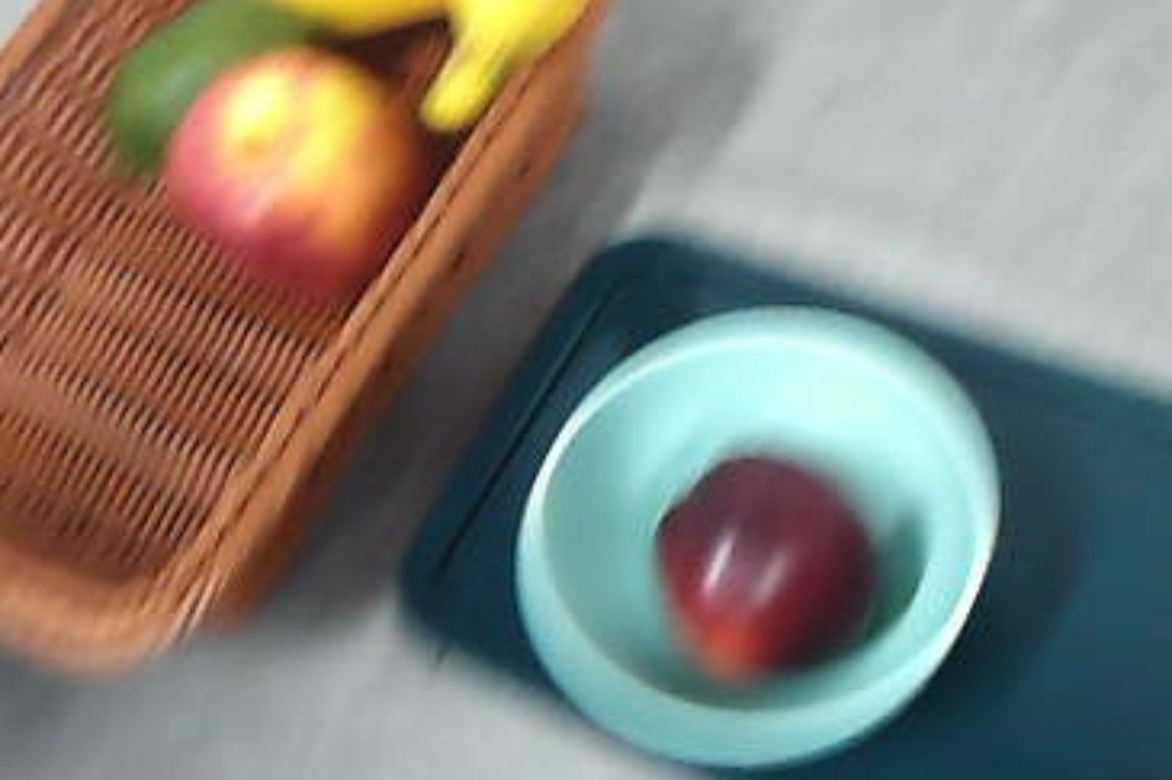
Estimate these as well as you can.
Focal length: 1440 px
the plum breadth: 55 mm
